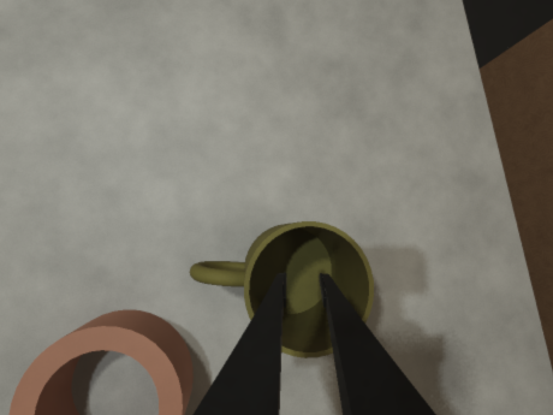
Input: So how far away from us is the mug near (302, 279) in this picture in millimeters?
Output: approx. 295 mm
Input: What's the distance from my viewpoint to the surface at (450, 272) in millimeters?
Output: approx. 311 mm
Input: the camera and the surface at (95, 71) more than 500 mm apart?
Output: nope
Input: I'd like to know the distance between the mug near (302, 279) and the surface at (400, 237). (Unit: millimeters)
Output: approx. 96 mm
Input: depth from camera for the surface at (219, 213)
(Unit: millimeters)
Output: approx. 296 mm
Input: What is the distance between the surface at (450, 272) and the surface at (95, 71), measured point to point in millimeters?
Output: approx. 358 mm
